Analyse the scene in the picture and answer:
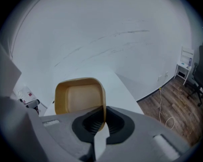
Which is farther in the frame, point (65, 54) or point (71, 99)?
point (65, 54)

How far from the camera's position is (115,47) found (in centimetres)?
37.4

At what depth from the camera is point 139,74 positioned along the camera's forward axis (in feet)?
1.702

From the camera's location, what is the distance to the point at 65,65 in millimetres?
411

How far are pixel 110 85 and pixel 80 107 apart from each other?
253mm

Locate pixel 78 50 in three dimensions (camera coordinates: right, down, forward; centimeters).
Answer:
(-19.2, -25.5, 36.3)

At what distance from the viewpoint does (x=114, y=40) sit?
1.130ft

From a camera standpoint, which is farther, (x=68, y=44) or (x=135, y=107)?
(x=68, y=44)

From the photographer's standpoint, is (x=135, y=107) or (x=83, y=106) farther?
(x=135, y=107)

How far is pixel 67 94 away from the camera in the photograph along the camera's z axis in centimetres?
14.4

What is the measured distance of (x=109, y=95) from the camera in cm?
28.2

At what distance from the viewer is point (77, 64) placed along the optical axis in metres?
0.420

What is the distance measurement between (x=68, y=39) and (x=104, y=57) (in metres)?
0.348

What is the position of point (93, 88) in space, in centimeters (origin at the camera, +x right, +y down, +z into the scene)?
(-2.2, 2.1, 14.0)

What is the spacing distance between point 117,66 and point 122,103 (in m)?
0.354

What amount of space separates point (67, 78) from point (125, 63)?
607mm

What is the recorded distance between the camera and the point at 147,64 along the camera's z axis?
18.13 inches

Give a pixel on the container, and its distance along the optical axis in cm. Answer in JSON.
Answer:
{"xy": [79, 95], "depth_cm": 14.3}
